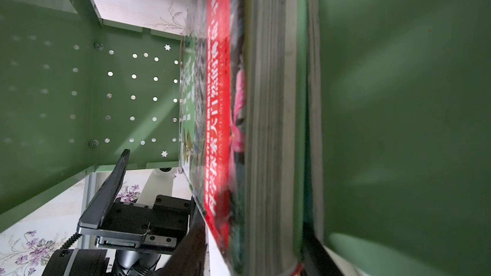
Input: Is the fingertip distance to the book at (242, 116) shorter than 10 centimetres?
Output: yep
